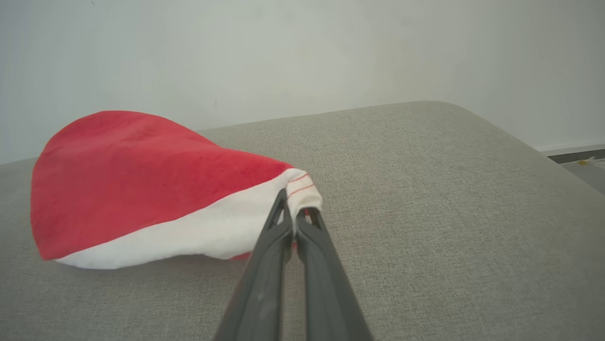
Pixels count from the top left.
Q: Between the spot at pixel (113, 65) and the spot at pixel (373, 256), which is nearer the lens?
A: Of the two, the spot at pixel (373, 256) and the spot at pixel (113, 65), the one nearest the camera is the spot at pixel (373, 256).
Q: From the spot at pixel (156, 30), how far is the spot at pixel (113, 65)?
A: The 3D distance between the spot at pixel (156, 30) and the spot at pixel (113, 65) comes to 13.9 centimeters.
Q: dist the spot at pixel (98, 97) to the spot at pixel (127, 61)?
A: The segment joining the spot at pixel (98, 97) and the spot at pixel (127, 61) has a length of 13.3 centimeters.
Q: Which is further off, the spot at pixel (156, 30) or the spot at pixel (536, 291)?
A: Seen from the camera, of the spot at pixel (156, 30) and the spot at pixel (536, 291) the further one is the spot at pixel (156, 30).
